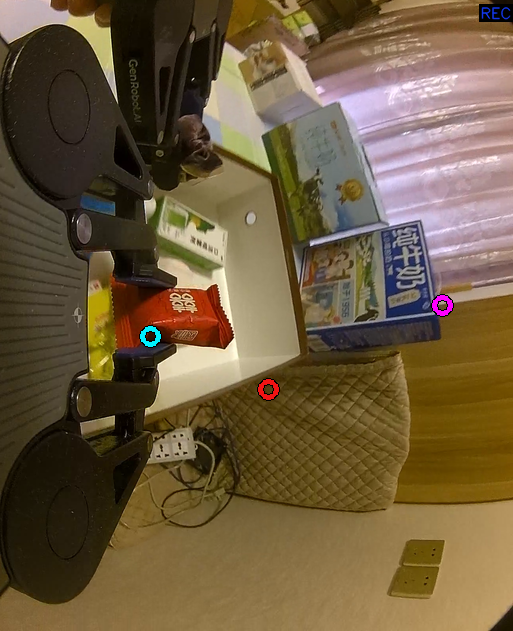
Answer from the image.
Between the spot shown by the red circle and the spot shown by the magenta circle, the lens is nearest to the spot shown by the magenta circle.
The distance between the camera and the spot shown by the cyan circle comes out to 122mm.
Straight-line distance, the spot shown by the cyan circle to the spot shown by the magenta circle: 599mm.
